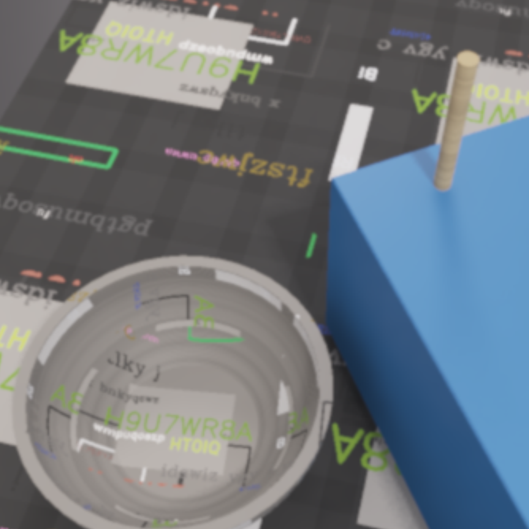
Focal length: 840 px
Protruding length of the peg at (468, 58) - 4.4 centimetres
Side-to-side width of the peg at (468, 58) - 0.5 centimetres
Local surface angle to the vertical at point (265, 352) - 41°
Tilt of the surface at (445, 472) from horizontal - 90°
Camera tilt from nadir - 35°
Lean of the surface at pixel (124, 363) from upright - 47°
